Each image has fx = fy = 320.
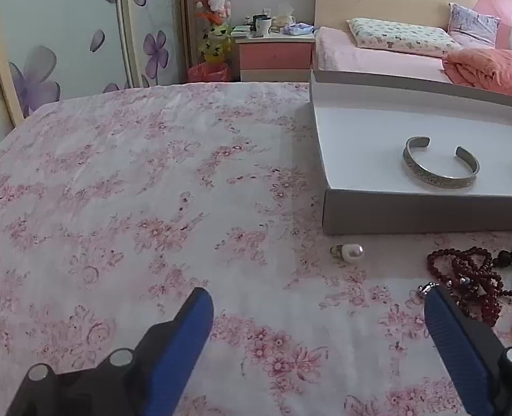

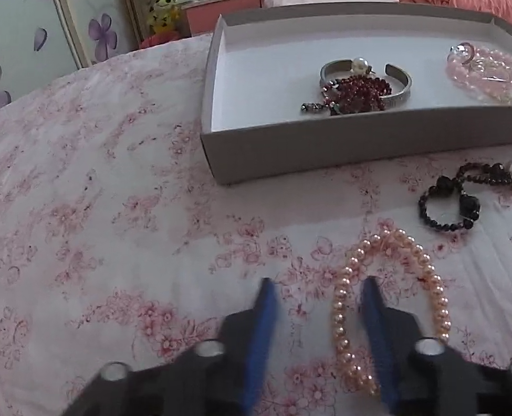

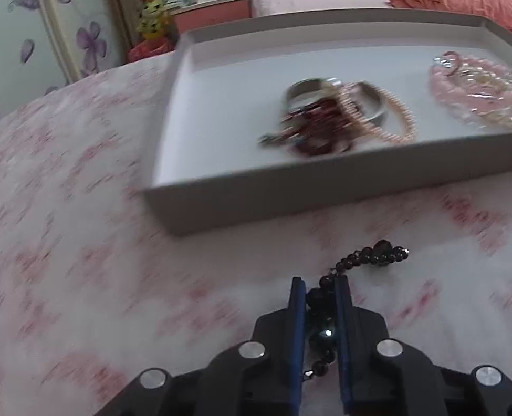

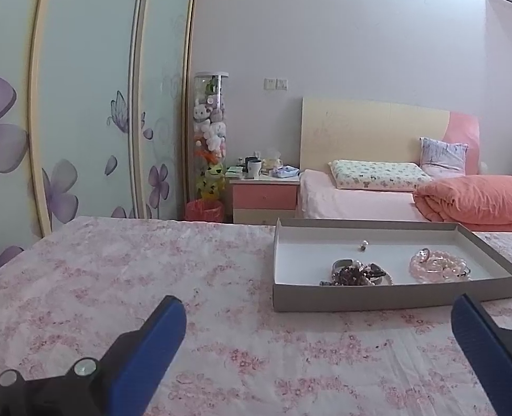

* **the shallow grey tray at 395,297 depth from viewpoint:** 0.314 m.
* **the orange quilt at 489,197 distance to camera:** 1.133 m.
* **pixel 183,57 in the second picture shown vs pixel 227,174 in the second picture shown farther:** Pixel 183,57 in the second picture shown.
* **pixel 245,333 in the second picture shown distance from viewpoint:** 0.086 m.
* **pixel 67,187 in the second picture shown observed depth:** 0.198 m.
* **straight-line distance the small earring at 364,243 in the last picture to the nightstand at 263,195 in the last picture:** 1.676 m.
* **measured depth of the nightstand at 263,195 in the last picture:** 2.136 m.
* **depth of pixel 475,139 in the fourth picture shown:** 2.131 m.
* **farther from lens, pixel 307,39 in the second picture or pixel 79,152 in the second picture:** Pixel 307,39 in the second picture.
